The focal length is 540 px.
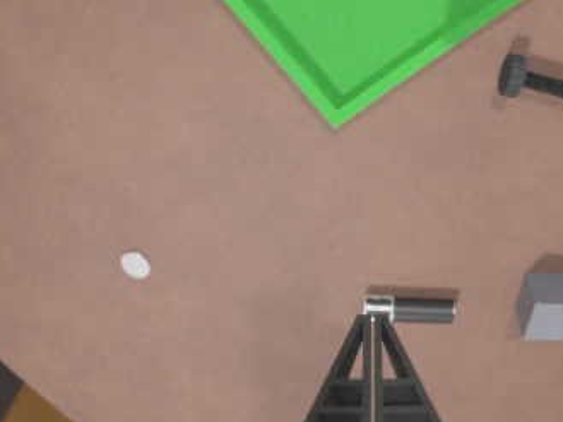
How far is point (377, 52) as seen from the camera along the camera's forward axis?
8.85 inches

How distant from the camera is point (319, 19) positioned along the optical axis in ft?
0.727

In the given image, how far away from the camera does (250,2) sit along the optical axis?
221 mm

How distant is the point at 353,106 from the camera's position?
0.231m

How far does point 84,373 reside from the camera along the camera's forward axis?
387 mm

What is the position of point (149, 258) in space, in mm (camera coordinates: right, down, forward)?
(-78, 28, 313)

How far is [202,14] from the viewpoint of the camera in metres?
0.232

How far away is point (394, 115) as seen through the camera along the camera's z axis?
0.242 meters

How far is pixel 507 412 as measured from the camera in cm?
34.2

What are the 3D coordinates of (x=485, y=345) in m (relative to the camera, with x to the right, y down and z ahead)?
(0.123, 0.084, 0.309)

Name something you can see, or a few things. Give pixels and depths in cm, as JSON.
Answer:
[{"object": "block", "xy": [546, 306], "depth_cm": 25.4}, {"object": "coin", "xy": [136, 263], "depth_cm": 31.4}, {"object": "bolt", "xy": [519, 77], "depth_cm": 20.3}, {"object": "battery", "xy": [411, 310], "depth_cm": 28.6}]
